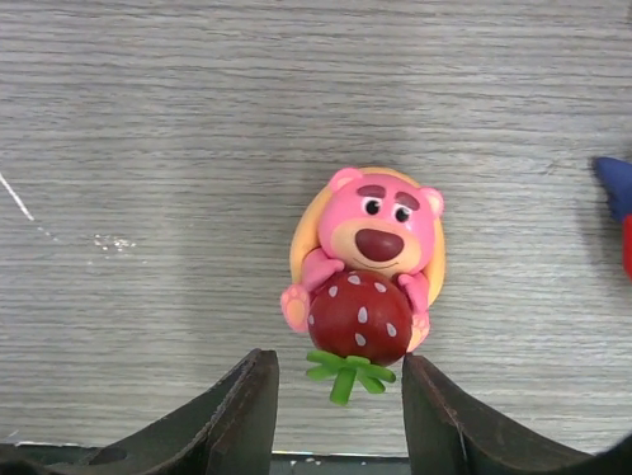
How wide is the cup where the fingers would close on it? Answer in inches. I don't see any cup in this image.
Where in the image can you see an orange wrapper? I can't tell, because I don't see any orange wrapper.
